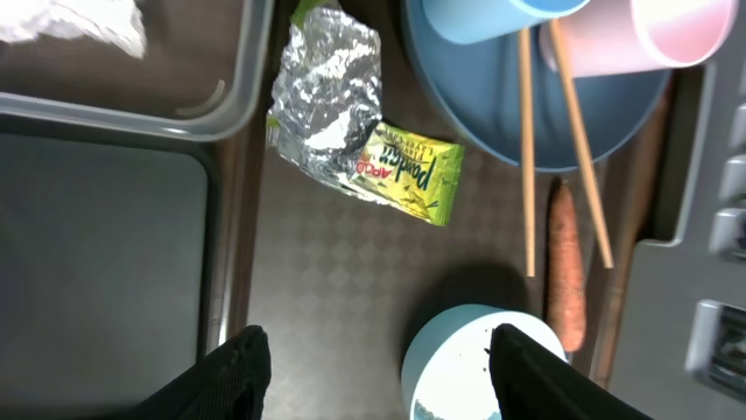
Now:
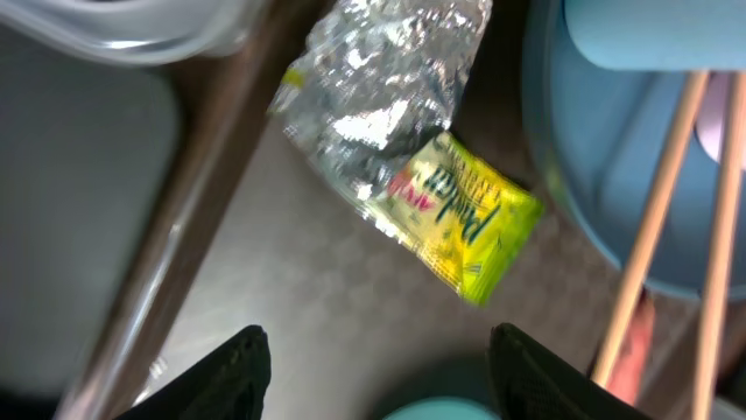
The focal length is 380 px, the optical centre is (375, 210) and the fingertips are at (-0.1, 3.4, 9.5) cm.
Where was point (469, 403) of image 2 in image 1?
[470, 305]
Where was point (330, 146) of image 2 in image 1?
[310, 157]
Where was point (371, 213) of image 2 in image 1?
[352, 190]
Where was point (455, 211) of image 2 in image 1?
[406, 171]
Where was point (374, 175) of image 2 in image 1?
[345, 165]
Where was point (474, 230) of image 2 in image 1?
[425, 179]
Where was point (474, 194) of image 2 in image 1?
[416, 155]
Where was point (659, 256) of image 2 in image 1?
[548, 153]
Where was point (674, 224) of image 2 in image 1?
[555, 129]
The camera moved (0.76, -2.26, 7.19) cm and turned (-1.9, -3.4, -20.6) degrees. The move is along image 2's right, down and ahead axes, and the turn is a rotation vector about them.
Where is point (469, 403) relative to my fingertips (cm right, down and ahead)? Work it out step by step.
Match in image 1: (470, 305)
Lens distortion: small
Without the rotation = (470, 305) rotated by (1.9, 3.4, 20.6) degrees = (455, 325)
Disparity in y = 325 - 403 = -78 px
Pixels from centre = 325 - 210 = 115 px
Depth = (focal length × move down - pixels from centre × move ahead) / disparity = (380 × (-2.26) - 115 × 7.19) / (-78) = (-858.8 - 826.85) / (-78) = -1685.65 / (-78) = 21.6 cm
Right of the camera = (x - centre x) × depth / focal length = (469 - 375) × 21.6 / 380 = 5.3 cm
Down from the camera = (y - centre y) × depth / focal length = (403 - 210) × 21.6 / 380 = 11.0 cm
Offset = (right, down, depth) - fingertips = (5.3, 11.0, 21.6) - (-0.1, 3.4, 9.5) = (5.4, 7.6, 12.1) cm
Would the fingertips close on that exact spot? no
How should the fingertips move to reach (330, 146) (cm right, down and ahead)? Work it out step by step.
Match in image 1: (310, 157)
Lens distortion: small
Without the rotation = (310, 157) rotated by (1.9, 3.4, 20.6) degrees = (357, 129)
Disparity in x = 357 - 330 = 27 px
Pixels from centre = 357 - 375 = -18 px
Depth = (focal length × move right - pixels from centre × move ahead) / disparity = (380 × 0.76 - (-18) × 7.19) / 27 = (288.8 - (-129.42)) / 27 = 418.22 / 27 = 15.5 cm
Right of the camera = (x - centre x) × depth / focal length = (330 - 375) × 15.5 / 380 = -1.8 cm
Down from the camera = (y - centre y) × depth / focal length = (146 - 210) × 15.5 / 380 = -2.6 cm
Offset = (right, down, depth) - fingertips = (-1.8, -2.6, 15.5) - (-0.1, 3.4, 9.5) = (-1.7, -6.0, 6.0) cm
Would the fingertips close on that exact spot? no
